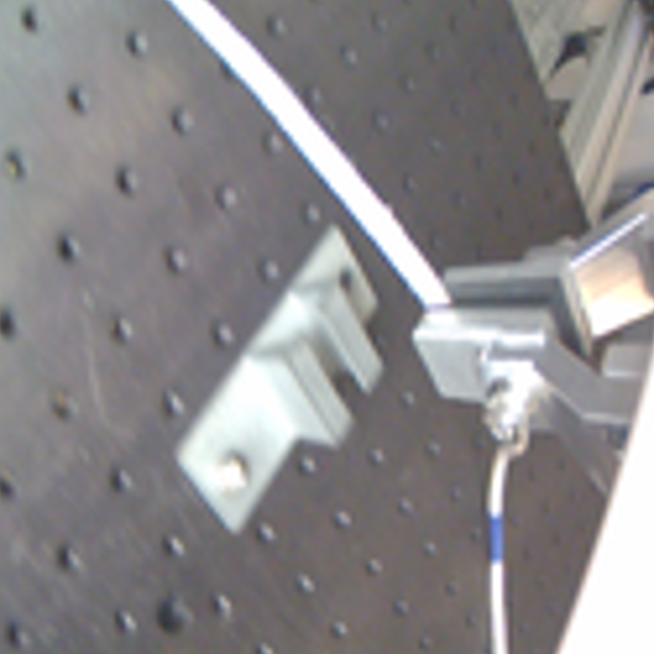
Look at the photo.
> How far does point 18,463 lie from the point of view of this shot (cm)? Tell me briefly.
Somewhere near 14.8 cm.
> Am I right that point 164,18 is closer to the camera than point 374,248, or not? Yes or no?
Yes.
> Could you estimate how far point 410,619 is from the camera (cm)? Answer in a sentence.
It's 24.2 cm away.
> What's the camera depth reading for point 483,190 (cm)? Answer in a sentence.
It's 27.9 cm away.
> Compute the depth of point 436,468 in camera coordinates. Measure in cm. Answer in a sentence.
Point 436,468 sits about 25.4 cm away.
> How much distance separates the camera from point 400,321 (cm)? Answer in a sentence.
I'd say 24.1 cm.
